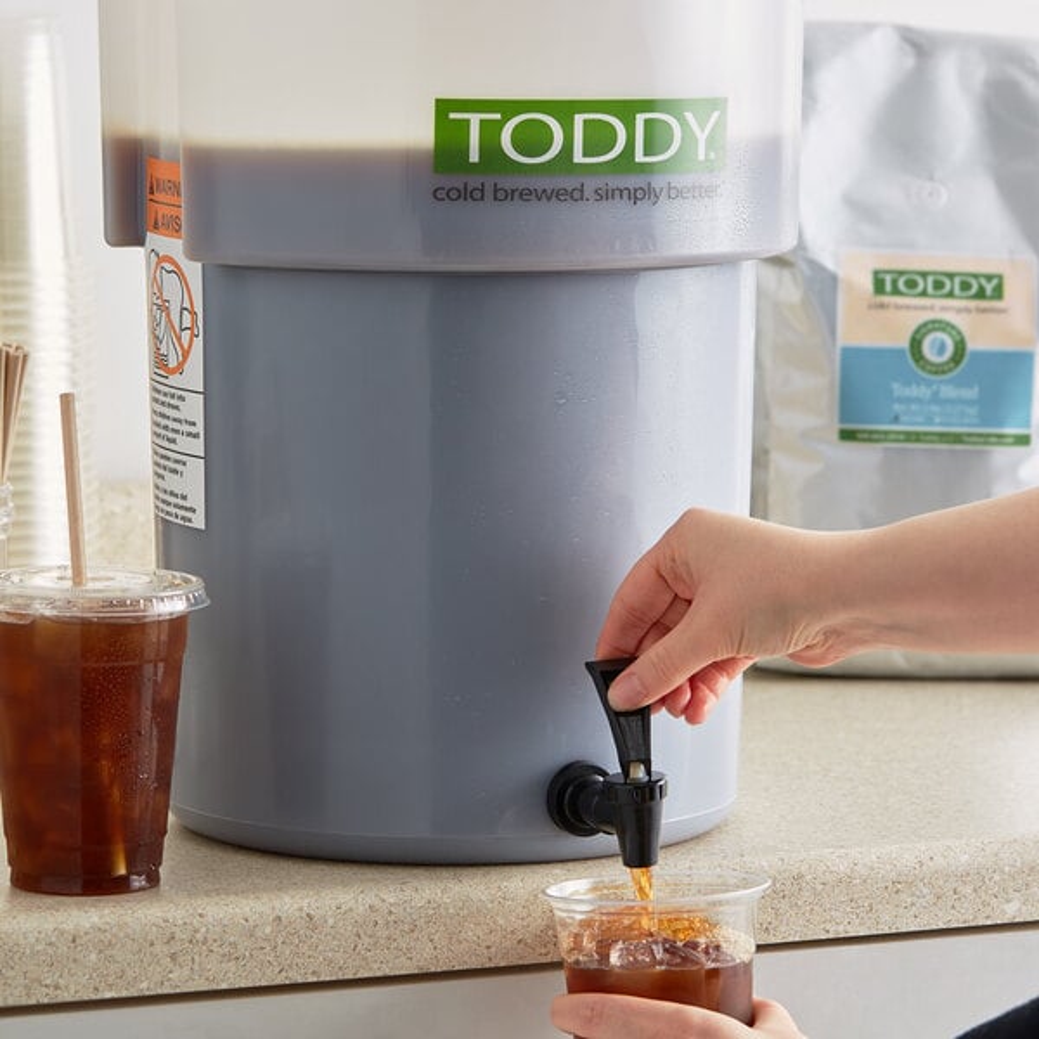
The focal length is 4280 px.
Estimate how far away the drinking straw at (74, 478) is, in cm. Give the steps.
Opposite edges: (67, 392), (80, 586)
Real size ≈ 8.6 cm
Size in the image = sqrt((80 - 67)^2 + (586 - 392)^2) = 194 px
Depth = focal length * real size / size in the image = 4280 * 8.6 / 194 = 189.7 cm
